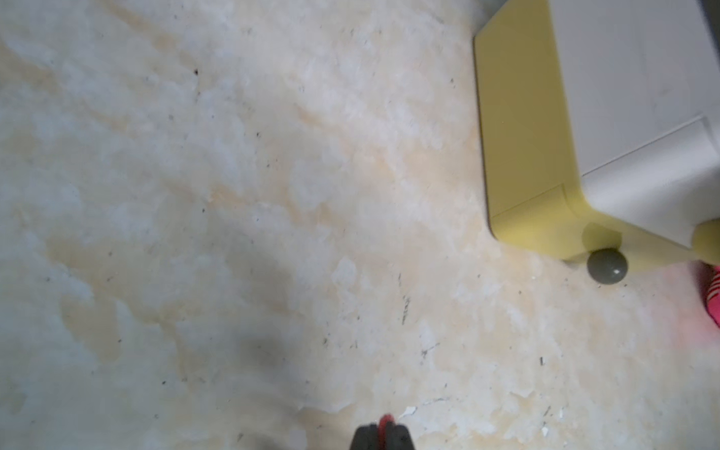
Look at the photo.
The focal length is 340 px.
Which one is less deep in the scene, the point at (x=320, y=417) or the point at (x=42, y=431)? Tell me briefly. Should be the point at (x=42, y=431).
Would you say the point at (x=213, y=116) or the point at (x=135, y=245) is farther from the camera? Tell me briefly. The point at (x=213, y=116) lies farther out.
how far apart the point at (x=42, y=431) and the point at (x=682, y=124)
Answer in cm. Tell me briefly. Straight line: 29.4 cm.
